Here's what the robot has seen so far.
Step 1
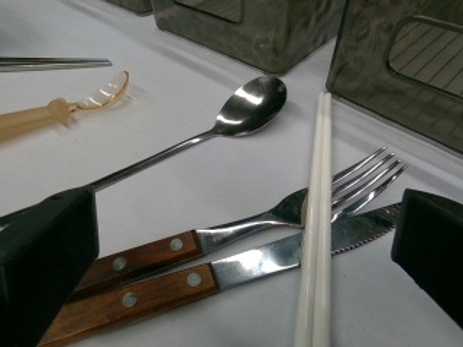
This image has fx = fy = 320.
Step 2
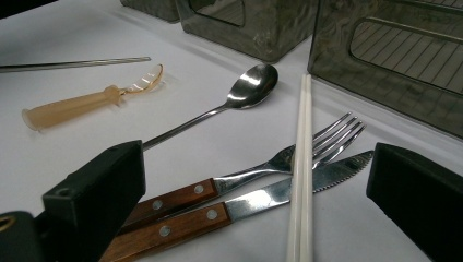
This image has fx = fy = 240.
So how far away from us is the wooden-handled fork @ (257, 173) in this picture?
15.7 cm
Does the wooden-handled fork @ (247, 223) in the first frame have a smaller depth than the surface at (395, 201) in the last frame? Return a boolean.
False
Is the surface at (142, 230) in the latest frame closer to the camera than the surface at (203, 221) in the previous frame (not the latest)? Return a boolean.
True
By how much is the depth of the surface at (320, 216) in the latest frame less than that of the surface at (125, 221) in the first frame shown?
2.5 cm
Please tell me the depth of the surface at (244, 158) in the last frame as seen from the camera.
16.8 cm
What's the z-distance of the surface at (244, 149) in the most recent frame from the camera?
17.3 cm
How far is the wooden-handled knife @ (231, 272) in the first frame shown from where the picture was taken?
13.8 cm
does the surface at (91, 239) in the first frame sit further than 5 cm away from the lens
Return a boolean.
True
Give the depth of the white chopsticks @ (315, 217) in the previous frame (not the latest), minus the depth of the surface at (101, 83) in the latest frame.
-10.5 cm
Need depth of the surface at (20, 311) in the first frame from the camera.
5.8 cm
